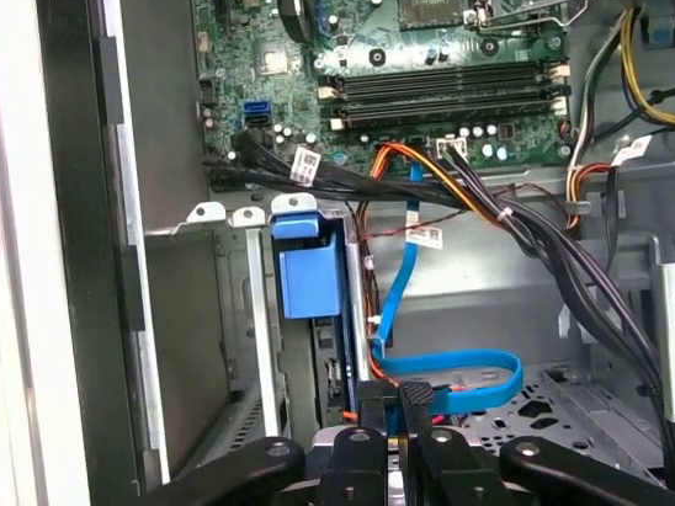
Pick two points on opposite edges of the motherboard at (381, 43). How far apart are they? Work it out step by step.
Physical size ≈ 24.6 cm
Edges: (196, 43), (564, 43)
Size in pixels = 564 − 196 = 368 px
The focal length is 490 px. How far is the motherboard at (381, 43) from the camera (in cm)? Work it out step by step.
Distance = focal length × physical size / size in pixels = 490 × 24.6 / 368 = 32.8 cm
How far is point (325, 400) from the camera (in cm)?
19.5
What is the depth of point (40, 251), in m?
0.351
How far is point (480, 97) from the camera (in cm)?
31.9
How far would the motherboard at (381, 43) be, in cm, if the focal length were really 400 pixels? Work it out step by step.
Distance = focal length × physical size / size in pixels = 400 × 24.6 / 368 = 26.7 cm
